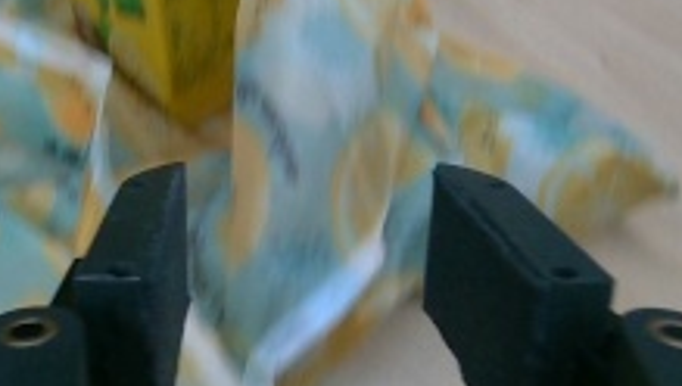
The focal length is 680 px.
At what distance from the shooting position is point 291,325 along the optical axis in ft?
0.57

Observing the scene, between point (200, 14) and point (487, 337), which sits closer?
point (487, 337)

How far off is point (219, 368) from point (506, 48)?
184 mm

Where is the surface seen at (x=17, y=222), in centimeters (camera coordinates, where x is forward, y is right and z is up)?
(19.8, -10.0, -0.9)

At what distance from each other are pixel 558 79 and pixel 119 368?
9.48 inches

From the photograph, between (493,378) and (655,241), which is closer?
(493,378)

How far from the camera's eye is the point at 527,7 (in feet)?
0.98

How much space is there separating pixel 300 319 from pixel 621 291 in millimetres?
113

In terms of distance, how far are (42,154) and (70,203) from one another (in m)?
0.02

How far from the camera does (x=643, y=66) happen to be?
0.944ft

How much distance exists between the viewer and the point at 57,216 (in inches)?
8.30

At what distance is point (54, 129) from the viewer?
218 mm

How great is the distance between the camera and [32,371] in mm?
60

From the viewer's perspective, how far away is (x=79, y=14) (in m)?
0.23

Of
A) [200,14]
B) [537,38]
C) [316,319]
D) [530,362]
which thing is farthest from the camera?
[537,38]

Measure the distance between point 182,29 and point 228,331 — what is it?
0.09 meters

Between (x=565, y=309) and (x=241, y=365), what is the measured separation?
4.52 inches

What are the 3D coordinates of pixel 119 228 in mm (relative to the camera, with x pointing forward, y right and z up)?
(81, -27, -4)

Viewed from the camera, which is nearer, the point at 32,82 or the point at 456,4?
the point at 32,82

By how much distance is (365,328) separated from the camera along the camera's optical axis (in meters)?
0.20

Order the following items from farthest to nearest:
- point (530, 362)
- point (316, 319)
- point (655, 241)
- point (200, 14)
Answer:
point (655, 241) > point (200, 14) > point (316, 319) > point (530, 362)

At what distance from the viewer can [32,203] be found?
212mm

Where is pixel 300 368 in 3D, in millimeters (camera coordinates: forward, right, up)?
(184, -12, -47)
